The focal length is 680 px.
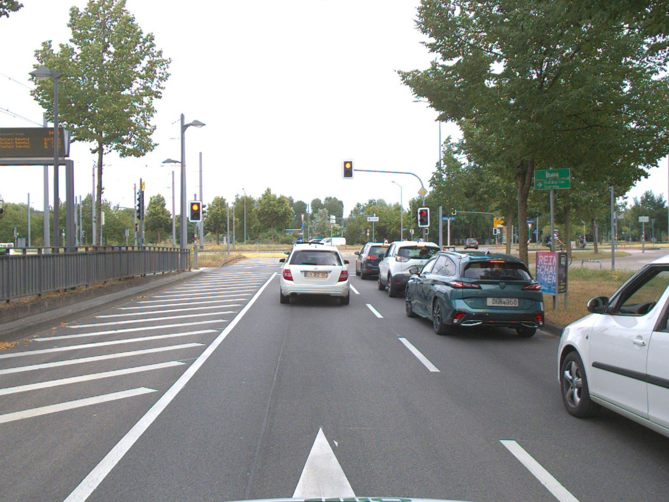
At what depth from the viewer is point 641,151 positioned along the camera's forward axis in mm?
16906

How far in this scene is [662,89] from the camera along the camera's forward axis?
16664 mm

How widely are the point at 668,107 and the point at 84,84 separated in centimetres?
1459

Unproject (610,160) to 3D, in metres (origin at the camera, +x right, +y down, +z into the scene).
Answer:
(7.06, -2.21, 17.41)

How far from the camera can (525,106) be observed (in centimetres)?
1675

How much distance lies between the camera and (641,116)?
16955 mm

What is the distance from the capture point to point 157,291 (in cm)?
1972

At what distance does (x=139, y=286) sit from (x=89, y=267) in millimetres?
4143

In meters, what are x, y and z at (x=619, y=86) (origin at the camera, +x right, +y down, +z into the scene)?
(6.63, -3.65, 15.81)

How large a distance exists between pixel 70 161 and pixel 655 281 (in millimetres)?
13005

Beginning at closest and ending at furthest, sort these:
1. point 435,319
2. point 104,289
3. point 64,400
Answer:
point 64,400 < point 435,319 < point 104,289

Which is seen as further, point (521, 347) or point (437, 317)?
point (437, 317)

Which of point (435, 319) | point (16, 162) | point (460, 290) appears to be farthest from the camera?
point (16, 162)

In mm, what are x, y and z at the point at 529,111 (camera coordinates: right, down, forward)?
(5070, -3441, 17635)

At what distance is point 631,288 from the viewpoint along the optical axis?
567 centimetres

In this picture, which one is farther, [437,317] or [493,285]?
[437,317]

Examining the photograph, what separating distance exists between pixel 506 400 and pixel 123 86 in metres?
14.6

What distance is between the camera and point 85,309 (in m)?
13.4

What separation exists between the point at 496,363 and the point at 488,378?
1.11 m

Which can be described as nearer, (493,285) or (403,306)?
(493,285)

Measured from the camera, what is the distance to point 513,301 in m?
11.4

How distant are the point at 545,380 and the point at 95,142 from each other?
13095mm

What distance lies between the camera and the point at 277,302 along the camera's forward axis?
17310 millimetres
